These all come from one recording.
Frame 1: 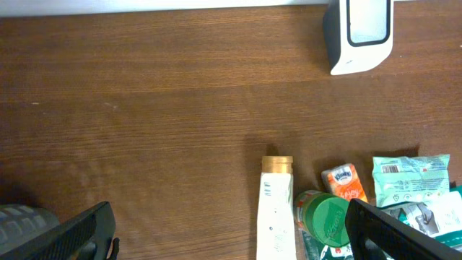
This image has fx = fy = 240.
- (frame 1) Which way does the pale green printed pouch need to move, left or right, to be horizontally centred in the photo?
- left
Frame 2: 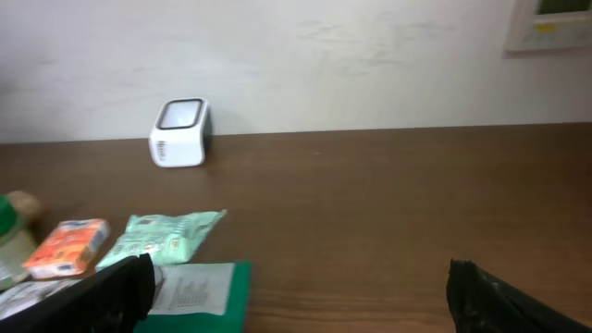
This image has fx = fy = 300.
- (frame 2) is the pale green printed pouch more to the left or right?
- left
